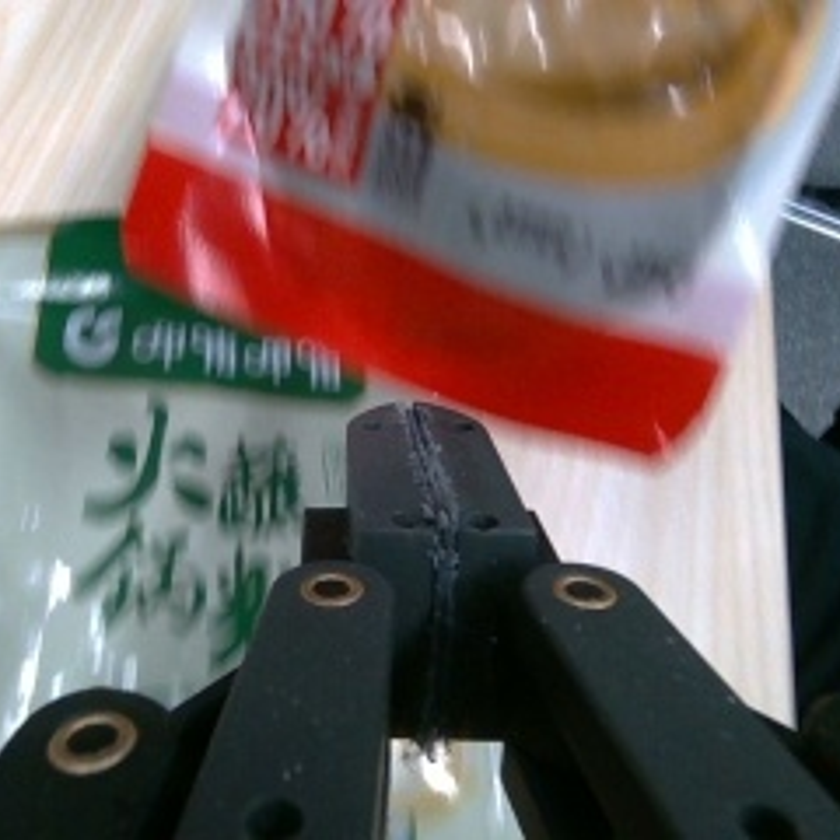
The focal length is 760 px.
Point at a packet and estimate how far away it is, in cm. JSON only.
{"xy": [439, 194], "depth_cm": 11.5}
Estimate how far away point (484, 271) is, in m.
0.116
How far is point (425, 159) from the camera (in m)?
0.114
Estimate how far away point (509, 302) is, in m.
0.117
